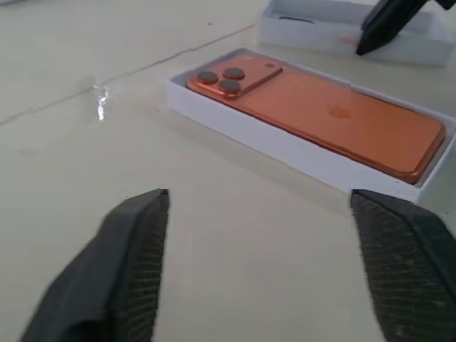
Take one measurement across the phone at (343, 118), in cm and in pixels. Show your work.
True size ≈ 16.7 cm
Endpoints: (214, 64), (433, 156)
Apparent size = √((433 − 214)² + (156 − 64)²) = 238 px
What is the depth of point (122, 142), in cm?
24.9
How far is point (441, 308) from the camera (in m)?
0.06
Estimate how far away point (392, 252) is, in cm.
7.9
